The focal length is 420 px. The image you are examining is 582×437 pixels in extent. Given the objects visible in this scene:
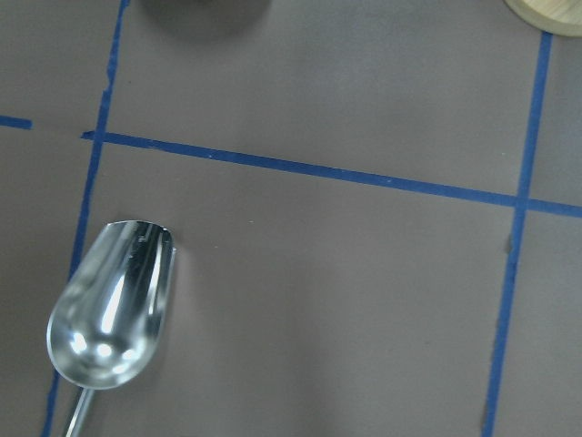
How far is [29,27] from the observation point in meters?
0.42

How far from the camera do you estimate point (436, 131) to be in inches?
15.29

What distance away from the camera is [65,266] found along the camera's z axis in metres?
0.41

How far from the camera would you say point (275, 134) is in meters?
0.40

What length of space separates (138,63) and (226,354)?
29.5cm

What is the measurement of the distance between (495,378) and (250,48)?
1.244 ft

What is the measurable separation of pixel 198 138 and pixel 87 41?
0.498 feet

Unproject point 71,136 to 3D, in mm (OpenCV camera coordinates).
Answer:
(-219, -80, 416)

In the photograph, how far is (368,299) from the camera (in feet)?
1.27

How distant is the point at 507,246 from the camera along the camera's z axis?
0.38 metres

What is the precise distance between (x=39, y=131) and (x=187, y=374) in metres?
0.28

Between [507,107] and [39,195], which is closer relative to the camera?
[507,107]

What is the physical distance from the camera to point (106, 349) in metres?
0.37

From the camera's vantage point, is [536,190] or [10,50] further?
[10,50]

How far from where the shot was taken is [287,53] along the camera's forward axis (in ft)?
1.32

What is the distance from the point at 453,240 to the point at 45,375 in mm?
410

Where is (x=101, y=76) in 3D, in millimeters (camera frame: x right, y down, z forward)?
(-189, -140, 416)

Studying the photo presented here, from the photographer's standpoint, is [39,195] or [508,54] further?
[39,195]

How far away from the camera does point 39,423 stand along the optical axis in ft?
1.33

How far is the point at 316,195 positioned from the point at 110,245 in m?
0.20

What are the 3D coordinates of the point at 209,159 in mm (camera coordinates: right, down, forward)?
(-79, -55, 404)
